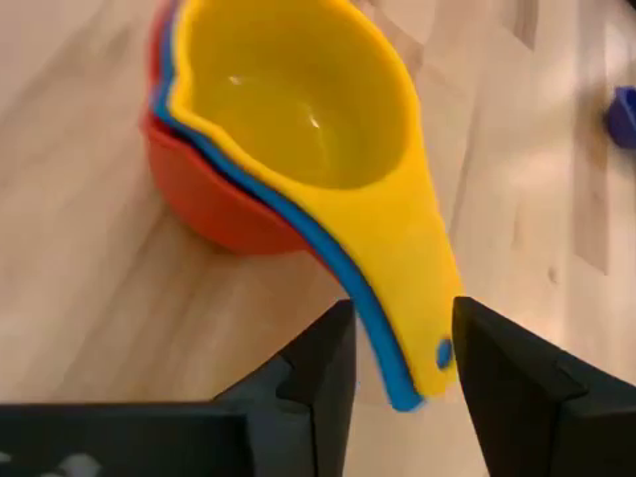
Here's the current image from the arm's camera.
**Say which is nearer to the lens: the stacked handles at (420, 318) or the yellow cup at (294, 98).**
stacked handles

**Can you estimate how far the stacked handles at (420, 318) is from the yellow cup at (294, 98)? Give it in inches.**
3.7

**Tell me the distance between the camera and point (253, 298). Give it in inches.**
6.4

